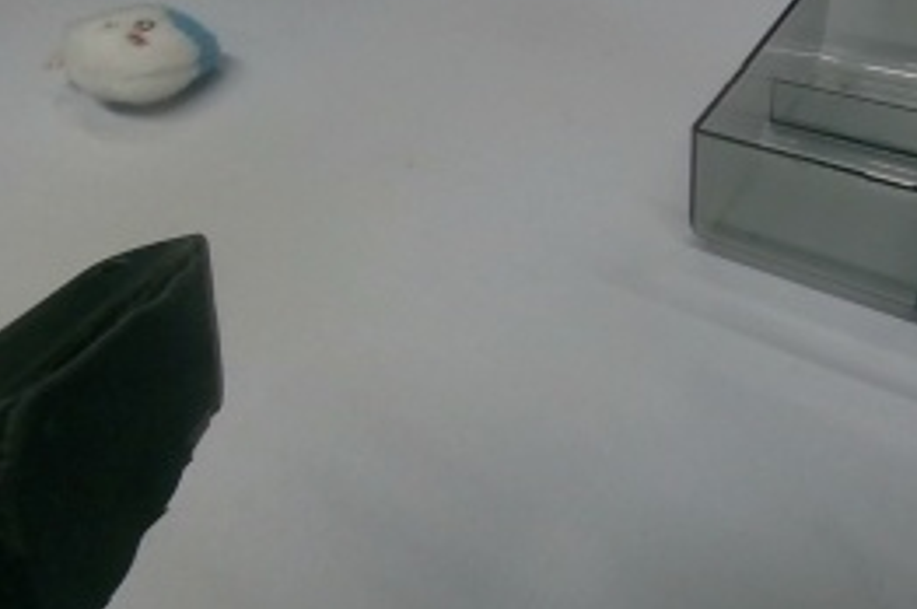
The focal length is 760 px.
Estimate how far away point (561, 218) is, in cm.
24.1
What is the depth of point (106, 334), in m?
0.066
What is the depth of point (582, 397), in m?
0.190
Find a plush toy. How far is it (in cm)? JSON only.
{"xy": [134, 50], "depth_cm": 30.1}
